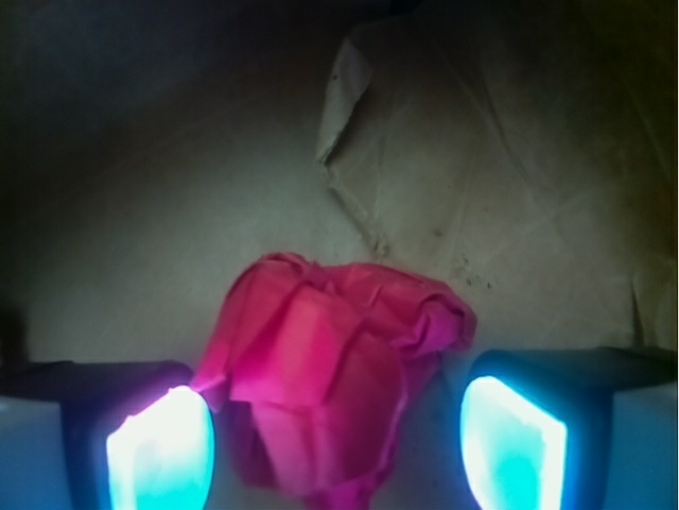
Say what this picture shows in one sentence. A crumpled pinkish-red object, resembling paper or fabric, lies on a creased brownish-grey surface between two brightly lit gripper fingers.
Need the closer of the point at (81, 44) and the point at (317, 46) to the camera. point at (81, 44)
What's the camera's distance to the point near (159, 234) (cm)? A rough figure will do. Number only. 10
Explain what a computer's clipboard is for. It temporarily holds copied or cut data so that it can be pasted somewhere else.
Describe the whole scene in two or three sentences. The view is dim, with a wrinkled, brownish-grey surface that looks like paper or cardboard and has a torn or peeling strip near the top. A crumpled pinkish-red item sits in the lower middle. Two dark gripper fingers with glowing cyan-white pads come in from the left and right at the bottom.
